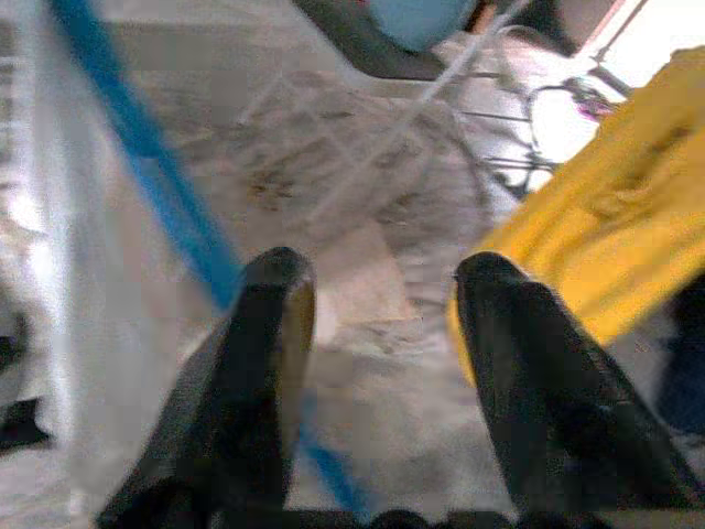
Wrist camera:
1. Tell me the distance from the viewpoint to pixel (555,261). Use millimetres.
723 millimetres
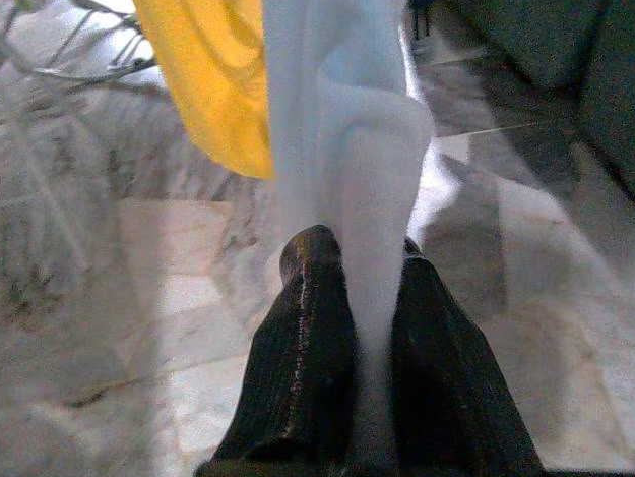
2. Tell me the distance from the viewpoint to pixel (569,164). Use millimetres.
883 millimetres
